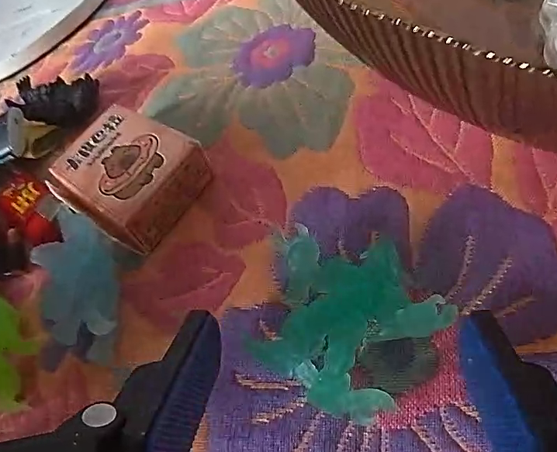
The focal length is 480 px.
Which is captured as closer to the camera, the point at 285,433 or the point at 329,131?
the point at 285,433

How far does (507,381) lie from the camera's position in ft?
0.267

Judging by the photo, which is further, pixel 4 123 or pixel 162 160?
pixel 4 123

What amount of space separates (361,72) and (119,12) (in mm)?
179

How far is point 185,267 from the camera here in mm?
158

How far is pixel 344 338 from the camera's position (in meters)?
0.131

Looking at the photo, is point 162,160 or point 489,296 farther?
point 162,160

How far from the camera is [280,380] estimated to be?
129mm

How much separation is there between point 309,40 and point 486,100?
0.130 meters

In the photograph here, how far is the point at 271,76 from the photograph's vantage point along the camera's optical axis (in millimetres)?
202

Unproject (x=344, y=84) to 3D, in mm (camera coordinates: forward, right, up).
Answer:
(187, 26, 58)

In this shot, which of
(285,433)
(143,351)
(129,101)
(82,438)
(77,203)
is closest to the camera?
(82,438)

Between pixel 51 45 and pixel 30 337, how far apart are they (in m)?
0.199

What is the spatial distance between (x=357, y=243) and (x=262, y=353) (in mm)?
44

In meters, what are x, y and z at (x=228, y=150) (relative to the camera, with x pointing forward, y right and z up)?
(0.183, -0.020, 0.029)

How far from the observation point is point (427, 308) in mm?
129

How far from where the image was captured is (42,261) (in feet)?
0.499

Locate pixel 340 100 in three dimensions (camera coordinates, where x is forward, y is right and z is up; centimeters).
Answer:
(18.3, 2.4, 5.0)

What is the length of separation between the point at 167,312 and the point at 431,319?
0.082m

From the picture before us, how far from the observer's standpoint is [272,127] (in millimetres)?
183

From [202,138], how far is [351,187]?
2.66 inches

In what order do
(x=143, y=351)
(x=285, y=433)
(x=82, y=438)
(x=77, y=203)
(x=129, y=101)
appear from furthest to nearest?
1. (x=129, y=101)
2. (x=77, y=203)
3. (x=143, y=351)
4. (x=285, y=433)
5. (x=82, y=438)

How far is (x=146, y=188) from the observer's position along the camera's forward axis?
15.6 cm
